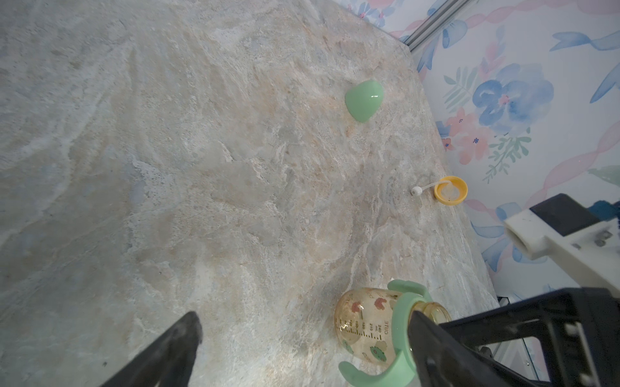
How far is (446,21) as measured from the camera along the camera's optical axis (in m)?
0.60

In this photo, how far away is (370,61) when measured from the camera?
487 mm

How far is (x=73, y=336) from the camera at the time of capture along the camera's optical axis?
0.15 metres

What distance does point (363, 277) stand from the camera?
30.5cm

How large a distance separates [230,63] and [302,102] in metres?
0.11

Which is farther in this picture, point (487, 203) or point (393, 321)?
point (487, 203)

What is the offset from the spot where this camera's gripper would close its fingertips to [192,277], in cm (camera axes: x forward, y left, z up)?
(9.8, 10.0, -1.7)

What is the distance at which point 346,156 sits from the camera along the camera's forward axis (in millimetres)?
353

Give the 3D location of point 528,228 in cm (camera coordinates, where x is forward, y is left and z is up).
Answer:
(18.0, -18.6, -2.5)

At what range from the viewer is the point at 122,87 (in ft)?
0.66

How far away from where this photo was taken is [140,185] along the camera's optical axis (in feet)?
0.62

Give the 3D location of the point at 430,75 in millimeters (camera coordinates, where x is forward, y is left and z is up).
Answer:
(658, -380, 346)

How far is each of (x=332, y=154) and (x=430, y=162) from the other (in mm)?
319

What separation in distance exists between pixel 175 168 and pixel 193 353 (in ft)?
0.55

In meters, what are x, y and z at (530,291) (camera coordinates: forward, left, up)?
(0.526, -0.548, -0.216)

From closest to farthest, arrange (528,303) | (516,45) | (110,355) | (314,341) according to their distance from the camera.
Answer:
(528,303)
(110,355)
(314,341)
(516,45)

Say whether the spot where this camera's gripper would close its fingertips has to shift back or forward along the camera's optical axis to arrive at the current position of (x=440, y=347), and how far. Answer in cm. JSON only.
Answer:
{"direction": "back", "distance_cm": 2.3}

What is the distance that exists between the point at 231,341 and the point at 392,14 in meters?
0.75

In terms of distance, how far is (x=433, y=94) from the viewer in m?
0.66

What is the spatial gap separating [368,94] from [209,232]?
320 millimetres

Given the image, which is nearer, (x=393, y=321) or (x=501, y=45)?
(x=393, y=321)

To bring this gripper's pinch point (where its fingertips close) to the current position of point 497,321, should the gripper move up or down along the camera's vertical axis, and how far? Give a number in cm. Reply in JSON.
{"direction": "down", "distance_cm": 2.5}

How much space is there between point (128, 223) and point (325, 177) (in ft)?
0.74

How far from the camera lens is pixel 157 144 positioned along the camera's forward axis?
205 millimetres

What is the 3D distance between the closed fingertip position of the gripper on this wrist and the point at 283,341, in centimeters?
15.5

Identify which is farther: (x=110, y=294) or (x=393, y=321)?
(x=393, y=321)

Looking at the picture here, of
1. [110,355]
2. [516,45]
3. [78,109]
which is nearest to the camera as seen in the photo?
[110,355]
